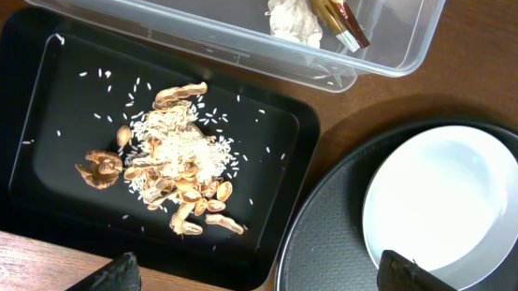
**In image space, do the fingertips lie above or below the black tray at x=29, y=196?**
Below.

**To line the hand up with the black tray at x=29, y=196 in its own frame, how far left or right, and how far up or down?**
224 mm to the left; 87 mm down.

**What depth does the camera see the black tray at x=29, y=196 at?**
291 mm.

